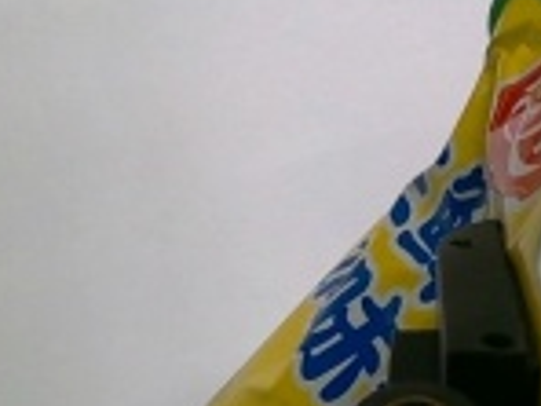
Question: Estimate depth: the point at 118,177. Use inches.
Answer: Around 10.7 in.

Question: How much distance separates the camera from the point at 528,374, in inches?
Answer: Around 3.0 in.

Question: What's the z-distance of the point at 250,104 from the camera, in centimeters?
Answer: Around 31.0 cm.

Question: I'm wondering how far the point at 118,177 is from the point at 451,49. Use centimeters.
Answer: Around 18.8 cm.

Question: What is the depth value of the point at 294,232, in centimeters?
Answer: Around 29.0 cm.

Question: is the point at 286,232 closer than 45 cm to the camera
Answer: Yes.

